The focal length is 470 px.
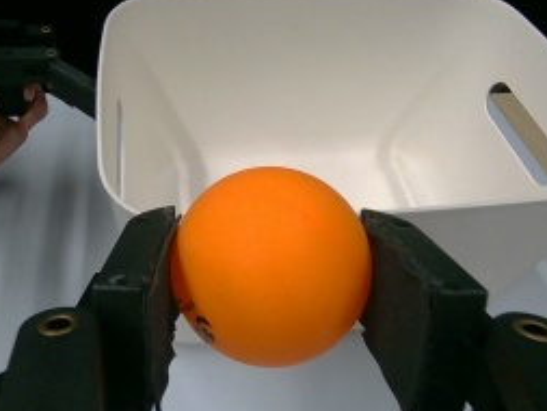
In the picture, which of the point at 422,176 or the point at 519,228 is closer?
the point at 519,228

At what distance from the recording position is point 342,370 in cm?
30.6

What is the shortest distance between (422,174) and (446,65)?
8.7cm

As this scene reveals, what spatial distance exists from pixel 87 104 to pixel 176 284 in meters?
0.21

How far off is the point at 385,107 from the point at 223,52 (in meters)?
0.15

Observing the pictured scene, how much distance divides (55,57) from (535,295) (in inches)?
14.44

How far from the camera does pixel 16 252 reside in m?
0.32

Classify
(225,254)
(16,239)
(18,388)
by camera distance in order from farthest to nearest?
1. (16,239)
2. (225,254)
3. (18,388)

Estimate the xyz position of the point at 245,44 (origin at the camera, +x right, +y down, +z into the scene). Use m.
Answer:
(-0.020, -0.111, 0.325)

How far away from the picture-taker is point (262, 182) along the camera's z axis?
0.287 ft

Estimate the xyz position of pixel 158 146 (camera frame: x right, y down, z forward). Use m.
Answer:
(-0.088, -0.045, 0.353)

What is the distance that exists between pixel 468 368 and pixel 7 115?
0.30m

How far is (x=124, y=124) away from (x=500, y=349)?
26.4 cm

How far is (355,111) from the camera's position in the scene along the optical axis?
39.8 cm

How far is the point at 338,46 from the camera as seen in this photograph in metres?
0.35

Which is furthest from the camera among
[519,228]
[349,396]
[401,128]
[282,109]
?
[401,128]

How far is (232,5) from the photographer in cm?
29.8

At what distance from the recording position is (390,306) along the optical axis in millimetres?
83

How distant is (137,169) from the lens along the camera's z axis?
0.30m

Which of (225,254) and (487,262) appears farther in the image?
(487,262)

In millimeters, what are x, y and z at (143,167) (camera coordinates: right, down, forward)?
(-90, -26, 317)

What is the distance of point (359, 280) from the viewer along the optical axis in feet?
0.28

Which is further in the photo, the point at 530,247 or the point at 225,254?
the point at 530,247
